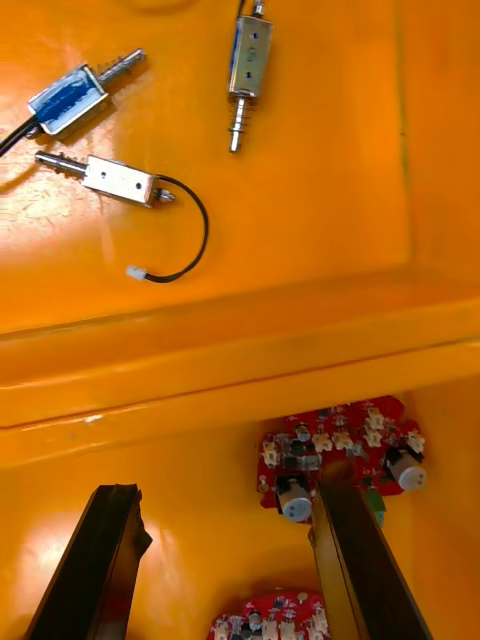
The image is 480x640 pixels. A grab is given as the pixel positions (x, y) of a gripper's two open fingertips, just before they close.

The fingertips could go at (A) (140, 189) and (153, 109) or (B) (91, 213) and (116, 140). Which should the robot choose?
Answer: B

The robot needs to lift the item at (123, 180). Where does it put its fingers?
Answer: [[99, 219], [120, 138]]

